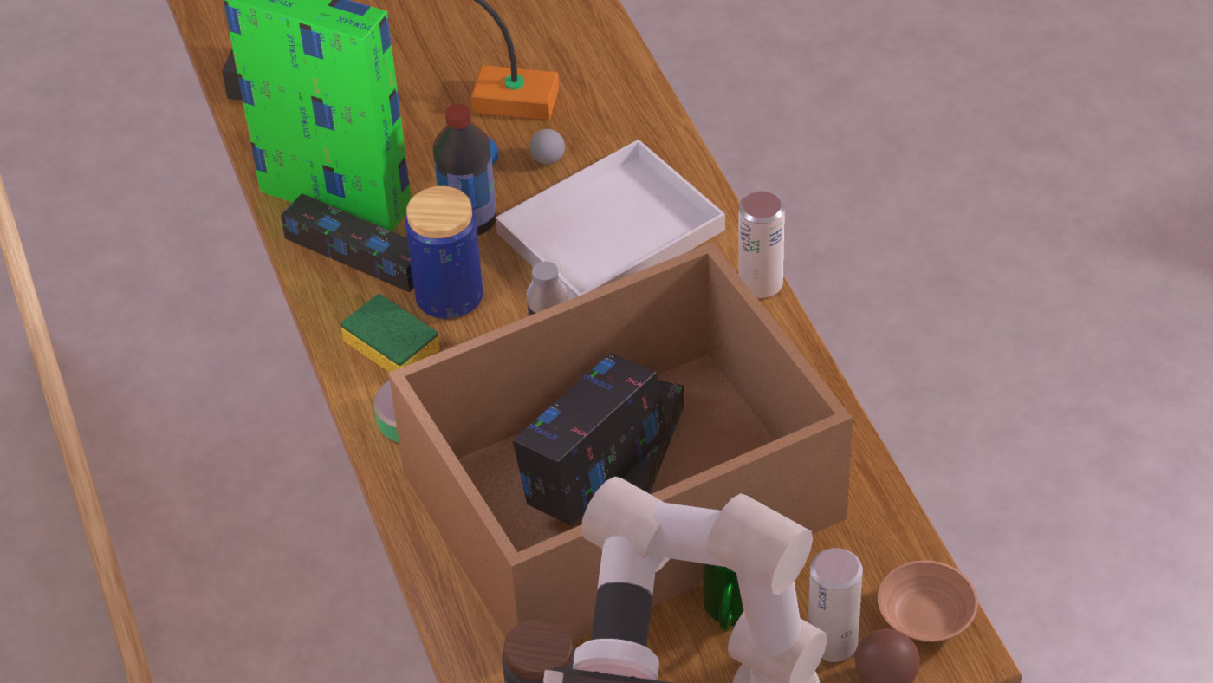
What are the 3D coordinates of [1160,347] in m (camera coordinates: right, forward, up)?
(0.847, 3.792, -0.009)

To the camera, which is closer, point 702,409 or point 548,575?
point 548,575

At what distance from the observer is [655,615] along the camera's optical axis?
2.65 m

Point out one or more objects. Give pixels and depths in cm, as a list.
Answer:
- box (590, 437): 265.1 cm

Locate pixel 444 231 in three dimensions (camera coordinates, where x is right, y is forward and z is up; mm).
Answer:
(-187, 2847, 126)

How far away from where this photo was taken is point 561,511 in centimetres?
267.5

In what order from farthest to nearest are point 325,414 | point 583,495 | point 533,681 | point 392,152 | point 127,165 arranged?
point 127,165, point 325,414, point 392,152, point 583,495, point 533,681

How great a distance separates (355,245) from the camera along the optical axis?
298.6 centimetres

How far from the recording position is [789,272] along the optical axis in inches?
154.65

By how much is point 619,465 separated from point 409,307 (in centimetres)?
40.1

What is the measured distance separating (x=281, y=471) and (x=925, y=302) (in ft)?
3.38

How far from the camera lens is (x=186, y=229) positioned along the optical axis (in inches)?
159.21

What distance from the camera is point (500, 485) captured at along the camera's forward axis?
9.106 ft

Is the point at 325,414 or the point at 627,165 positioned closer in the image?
the point at 627,165

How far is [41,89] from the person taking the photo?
14.079ft

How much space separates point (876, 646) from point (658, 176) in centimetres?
79.9

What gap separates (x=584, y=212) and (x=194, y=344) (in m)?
1.02

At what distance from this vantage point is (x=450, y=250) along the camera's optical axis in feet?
9.41
